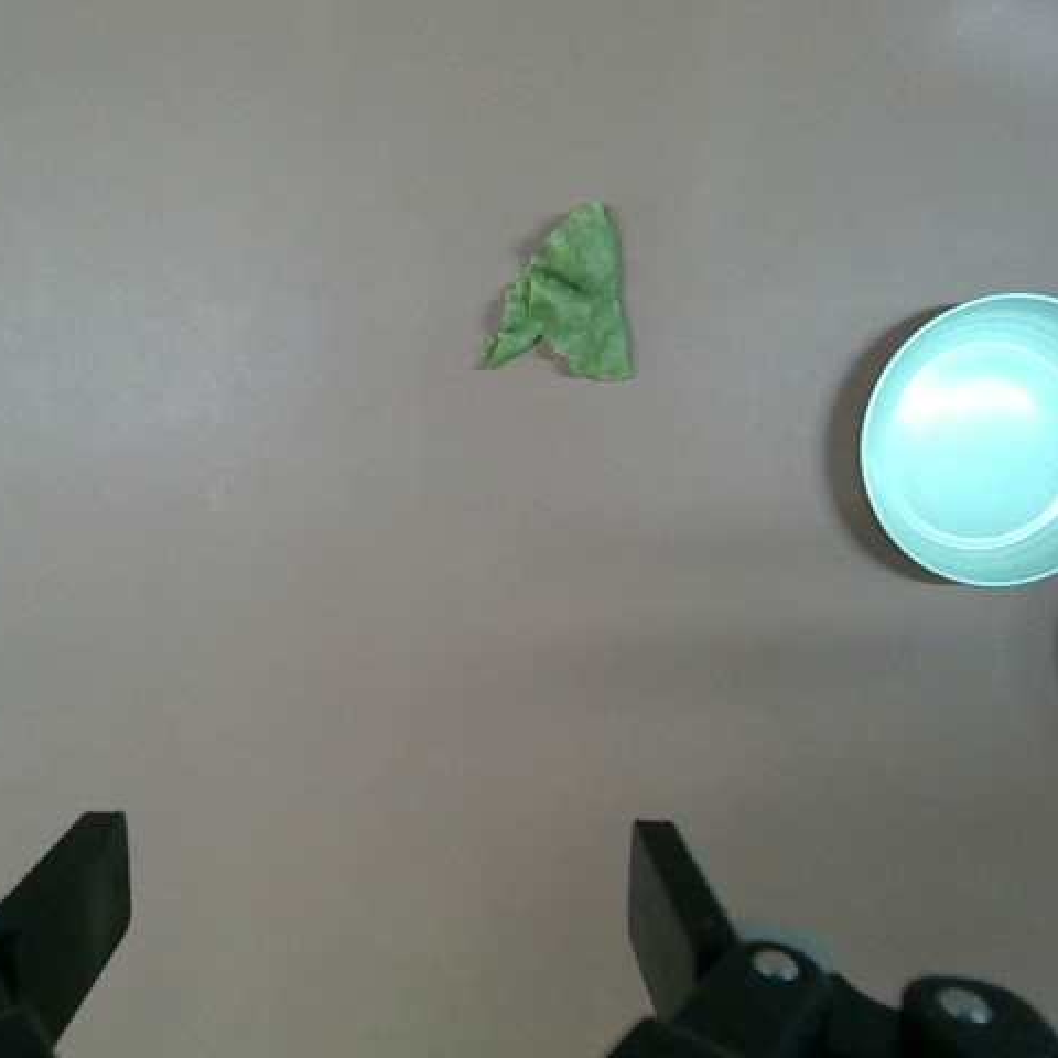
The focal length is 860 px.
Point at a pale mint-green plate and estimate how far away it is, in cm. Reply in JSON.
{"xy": [1001, 437], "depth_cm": 59.6}
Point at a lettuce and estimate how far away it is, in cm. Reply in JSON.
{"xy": [565, 298], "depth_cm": 57.0}
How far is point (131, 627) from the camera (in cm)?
61.8
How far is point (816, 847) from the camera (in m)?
0.64
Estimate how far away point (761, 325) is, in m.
0.59
